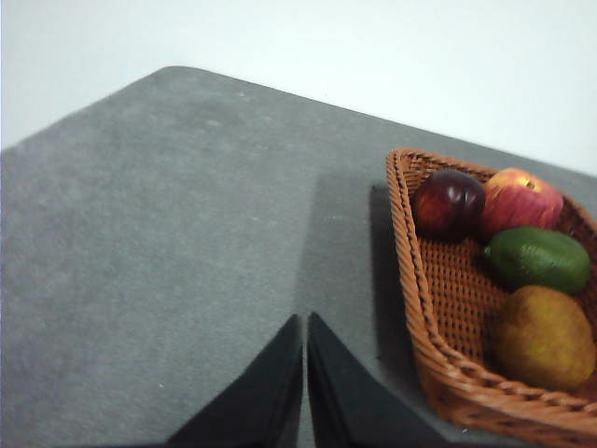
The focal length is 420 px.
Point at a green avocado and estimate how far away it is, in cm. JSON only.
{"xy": [527, 254], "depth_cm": 32.9}
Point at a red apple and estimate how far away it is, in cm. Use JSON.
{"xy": [519, 198], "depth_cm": 36.7}
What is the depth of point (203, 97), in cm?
58.8
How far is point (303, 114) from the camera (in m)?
0.632
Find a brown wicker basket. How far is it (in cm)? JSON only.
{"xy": [452, 301], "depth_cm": 32.3}
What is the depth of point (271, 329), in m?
0.270
